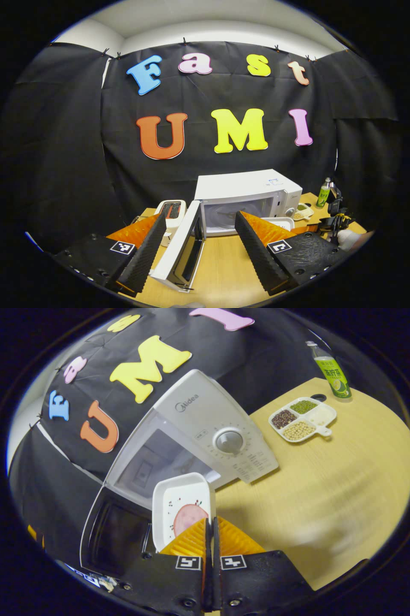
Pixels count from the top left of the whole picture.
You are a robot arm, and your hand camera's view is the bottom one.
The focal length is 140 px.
Input: The white square plate @ 181,496 or the pink ham slice @ 187,516: which one is nearer the camera?
Output: pink ham slice
Input: Tell me which of the point at 280,520 and the point at 227,500 sits nearer to the lens.
Output: point at 280,520
Input: How much distance lies between the white square plate @ 181,496 and the point at 163,414, point to point, in centimetres? No need to be exact. Just the number.
Output: 14
Input: Calculate the distance from the pink ham slice @ 187,516 to the open white microwave oven @ 205,432. Measure in centimetres. No need to be exact. Just the number.
Output: 14
